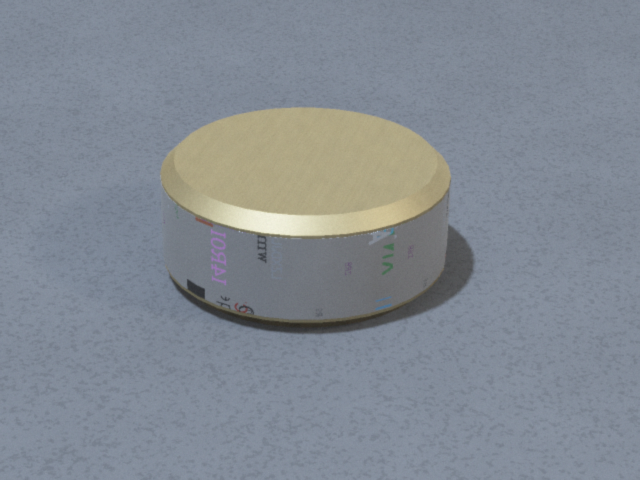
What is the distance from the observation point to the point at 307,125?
0.43m

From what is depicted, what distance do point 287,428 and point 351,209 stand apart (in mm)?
65

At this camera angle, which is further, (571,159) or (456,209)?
(571,159)

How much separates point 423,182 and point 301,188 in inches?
1.37

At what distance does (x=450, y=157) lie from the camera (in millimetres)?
499

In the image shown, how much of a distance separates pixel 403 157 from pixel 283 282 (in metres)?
0.06

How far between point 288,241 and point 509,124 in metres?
0.18

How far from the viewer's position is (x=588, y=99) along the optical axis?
21.69 inches

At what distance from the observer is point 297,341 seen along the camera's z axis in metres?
0.39

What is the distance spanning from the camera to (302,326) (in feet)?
1.29

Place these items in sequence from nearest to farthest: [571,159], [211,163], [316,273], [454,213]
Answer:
[316,273], [211,163], [454,213], [571,159]

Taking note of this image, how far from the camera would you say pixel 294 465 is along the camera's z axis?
1.105ft

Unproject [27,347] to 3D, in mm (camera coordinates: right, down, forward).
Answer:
(-79, 29, 382)

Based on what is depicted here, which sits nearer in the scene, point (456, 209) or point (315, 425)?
point (315, 425)

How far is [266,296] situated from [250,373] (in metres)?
0.02

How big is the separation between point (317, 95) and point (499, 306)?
171mm

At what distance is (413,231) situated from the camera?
0.39 metres

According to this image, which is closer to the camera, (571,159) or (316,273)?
(316,273)

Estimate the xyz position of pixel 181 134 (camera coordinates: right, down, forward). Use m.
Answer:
(-0.051, -0.038, 0.513)

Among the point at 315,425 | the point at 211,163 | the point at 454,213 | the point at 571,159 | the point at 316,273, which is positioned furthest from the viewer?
the point at 571,159

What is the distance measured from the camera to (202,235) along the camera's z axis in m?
0.39

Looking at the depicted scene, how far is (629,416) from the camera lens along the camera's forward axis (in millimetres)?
357

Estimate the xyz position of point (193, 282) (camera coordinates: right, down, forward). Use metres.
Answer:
(-0.036, 0.012, 0.398)
